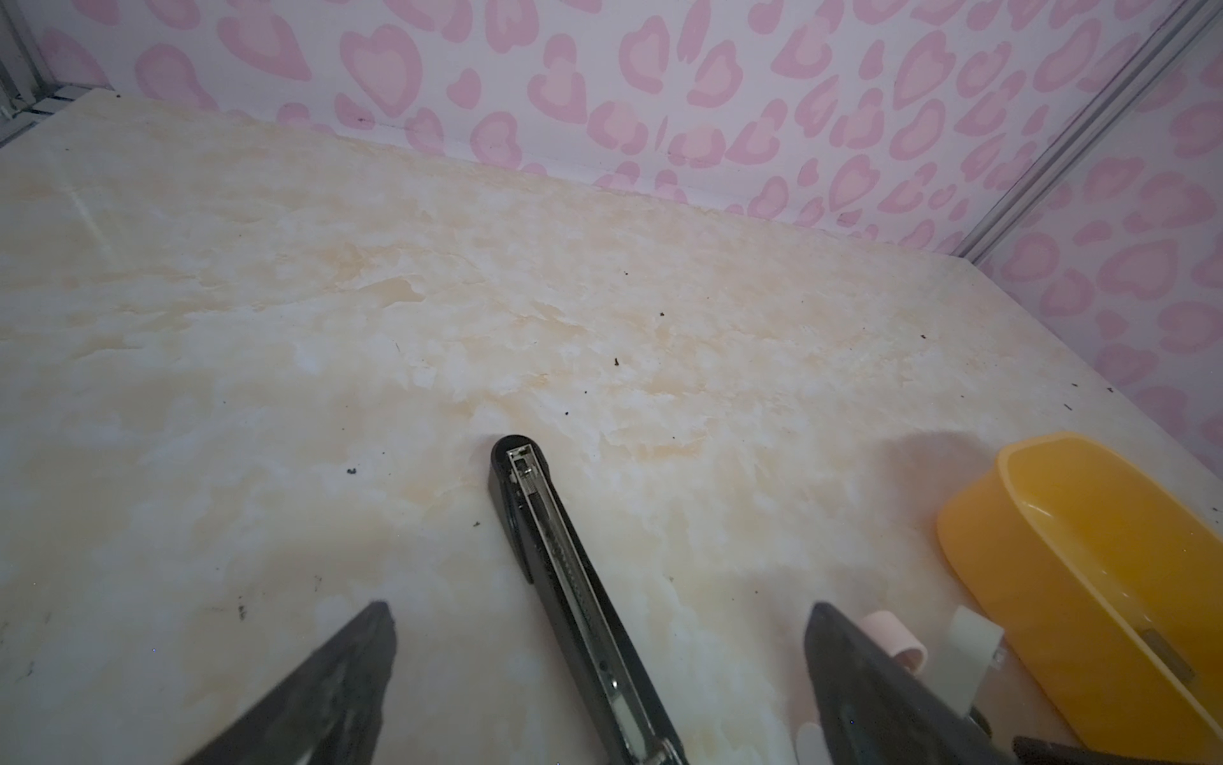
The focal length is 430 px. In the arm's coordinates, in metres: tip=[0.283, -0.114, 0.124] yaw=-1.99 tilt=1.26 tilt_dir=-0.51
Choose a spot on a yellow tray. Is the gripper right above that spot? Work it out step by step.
Yellow tray: at (1102, 524)
Going straight down, the gripper lands at: (514, 724)
Error right in the image ≈ 0.415 m
Error up in the image ≈ 0.119 m
Image right, in the arm's axes = (cos(yaw), sin(yaw)) = (cos(-1.99), sin(-1.99)) = (-0.407, -0.913)
Image up, in the arm's axes = (-sin(yaw), cos(yaw)) = (0.913, -0.407)
Move = error right × image right + error up × image up = 0.415 × (-0.407, -0.913) + 0.119 × (0.913, -0.407) = (-0.060, -0.427) m
Goal = tip + move = (0.283, -0.114) + (-0.060, -0.427) = (0.223, -0.541) m
Length of the move = √((-0.060)² + (-0.427)²) = 0.431 m
Lined up (within 0.02 m)? 0.431 ≥ 0.02, so no
